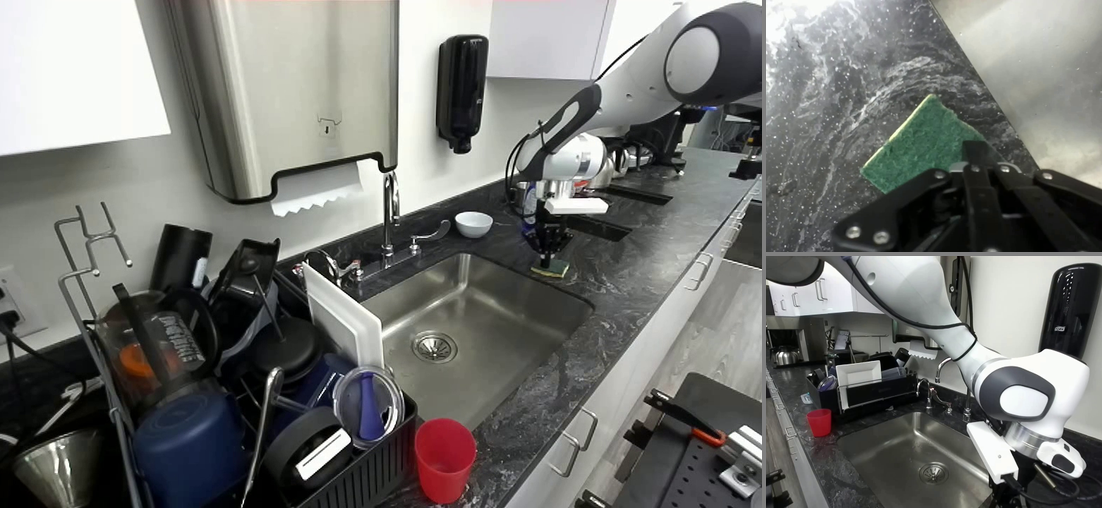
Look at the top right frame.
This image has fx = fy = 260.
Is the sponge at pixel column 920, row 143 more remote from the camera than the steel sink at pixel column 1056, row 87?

no

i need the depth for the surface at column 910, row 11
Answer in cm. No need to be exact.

roughly 17 cm

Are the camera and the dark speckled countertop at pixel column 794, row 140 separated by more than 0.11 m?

yes

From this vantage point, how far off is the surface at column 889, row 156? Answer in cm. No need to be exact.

roughly 17 cm

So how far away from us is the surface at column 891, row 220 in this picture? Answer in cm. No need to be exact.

roughly 9 cm

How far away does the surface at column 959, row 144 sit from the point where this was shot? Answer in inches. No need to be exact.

roughly 7 in

